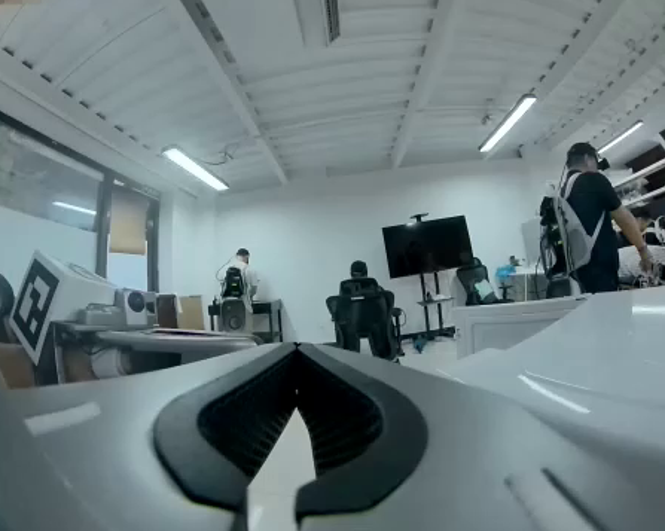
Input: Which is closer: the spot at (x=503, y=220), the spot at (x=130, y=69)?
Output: the spot at (x=130, y=69)
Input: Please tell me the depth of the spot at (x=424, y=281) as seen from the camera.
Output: 319 cm
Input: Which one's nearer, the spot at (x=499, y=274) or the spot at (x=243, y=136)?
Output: the spot at (x=243, y=136)
